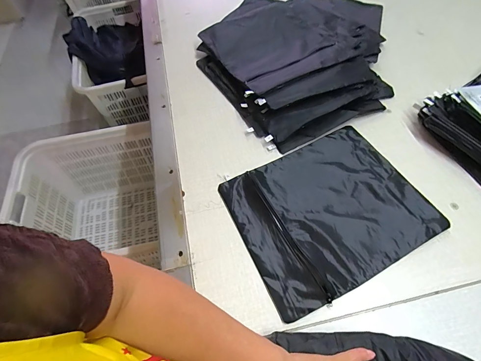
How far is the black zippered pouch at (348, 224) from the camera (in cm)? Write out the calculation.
Edge pixels: (274, 304), (447, 218)
True size ≈ 34.8 cm
Apparent size = sqrt((447 - 274)^2 + (304 - 218)^2) = 193 px
Focal length ≈ 290 px
Depth = focal length * true size / apparent size = 290 * 34.8 / 193 = 52.3 cm
